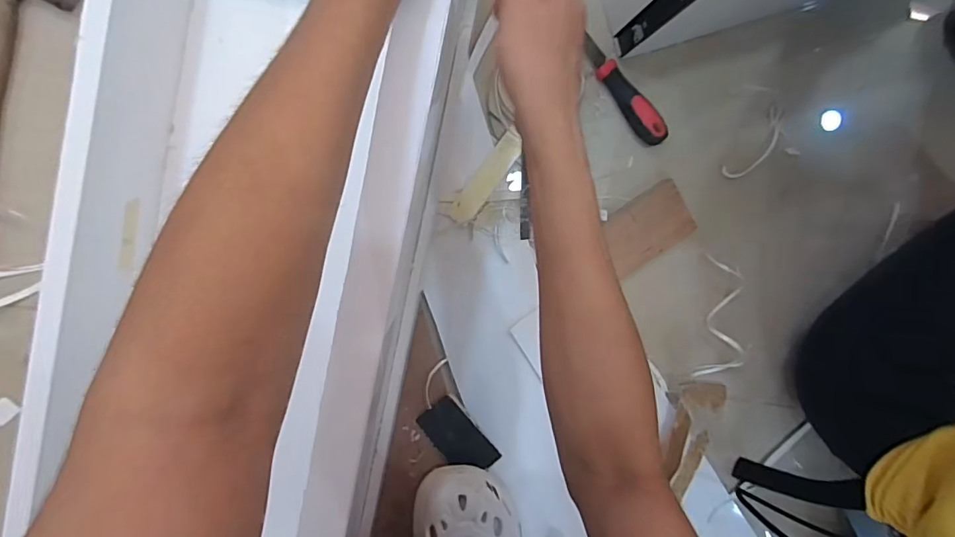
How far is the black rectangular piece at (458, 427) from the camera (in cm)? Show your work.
Opposite edges: (433, 403), (490, 467)
Actual size ~ 9.7 cm
Apparent size = sqrt((490 - 433)**2 + (467 - 403)**2) = 86 px
Focal length ~ 500 px
Distance from the camera = focal length * actual size / apparent size = 500 * 9.7 / 86 = 56.4 cm
